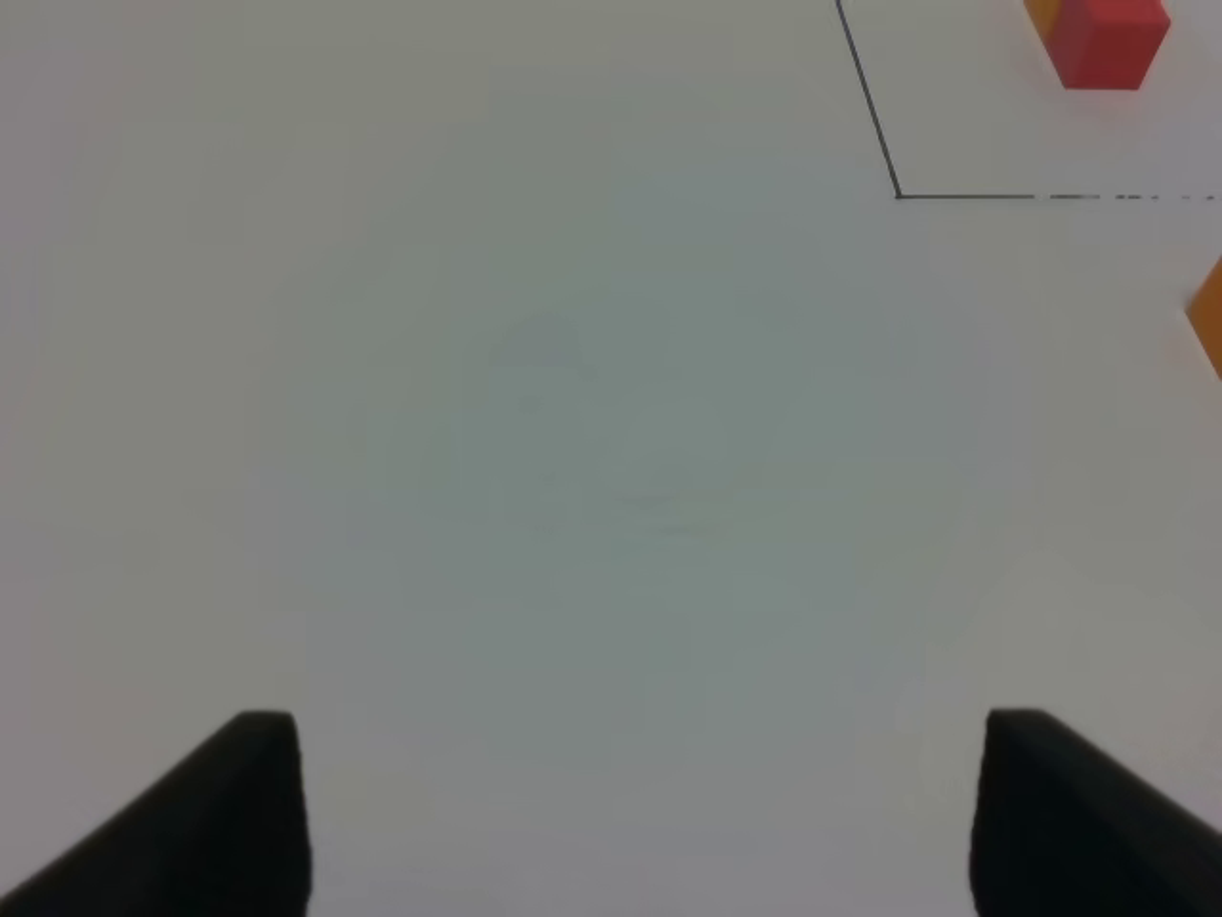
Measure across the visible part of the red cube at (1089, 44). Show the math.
Real size ≈ 5.6 cm
Endpoints: (1049, 44), (1159, 44)
Size in pixels = 1159 - 1049 = 110 px
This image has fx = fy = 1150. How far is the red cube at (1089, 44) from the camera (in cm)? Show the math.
Depth = focal length · real size / size in pixels = 1150 · 5.6 / 110 = 58.5 cm
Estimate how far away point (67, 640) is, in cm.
36.6
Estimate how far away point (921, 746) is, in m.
0.368
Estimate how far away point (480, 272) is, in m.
0.489
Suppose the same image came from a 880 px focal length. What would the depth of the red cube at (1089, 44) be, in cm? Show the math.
Depth = focal length · real size / size in pixels = 880 · 5.6 / 110 = 44.8 cm
